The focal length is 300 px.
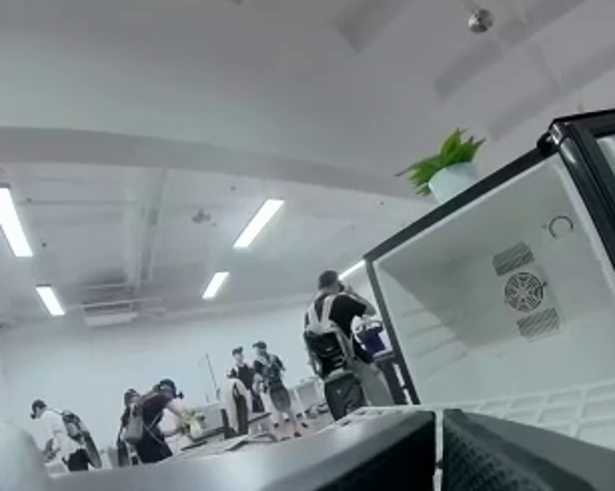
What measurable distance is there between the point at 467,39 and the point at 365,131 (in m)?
1.61

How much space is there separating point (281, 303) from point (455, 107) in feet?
15.07

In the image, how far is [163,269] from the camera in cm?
481.7

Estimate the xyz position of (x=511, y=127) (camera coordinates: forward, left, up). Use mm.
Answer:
(3164, -2516, 1640)

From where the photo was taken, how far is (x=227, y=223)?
4117 mm

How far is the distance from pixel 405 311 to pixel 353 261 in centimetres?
494.3

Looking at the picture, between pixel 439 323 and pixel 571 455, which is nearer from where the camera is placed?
pixel 571 455

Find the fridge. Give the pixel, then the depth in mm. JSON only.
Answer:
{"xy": [543, 289], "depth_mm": 442}

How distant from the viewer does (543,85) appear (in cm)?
275.1

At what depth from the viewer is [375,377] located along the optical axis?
208.9 cm

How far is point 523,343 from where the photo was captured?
18.62 inches

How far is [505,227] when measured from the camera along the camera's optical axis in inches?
19.27

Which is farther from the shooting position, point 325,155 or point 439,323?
point 325,155

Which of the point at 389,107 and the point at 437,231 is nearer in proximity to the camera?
the point at 437,231

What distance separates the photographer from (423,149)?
252.8cm

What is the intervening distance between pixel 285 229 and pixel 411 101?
7.951 feet

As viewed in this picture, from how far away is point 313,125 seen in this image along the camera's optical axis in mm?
1911

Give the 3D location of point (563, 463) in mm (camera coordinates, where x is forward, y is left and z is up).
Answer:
(44, -55, -55)
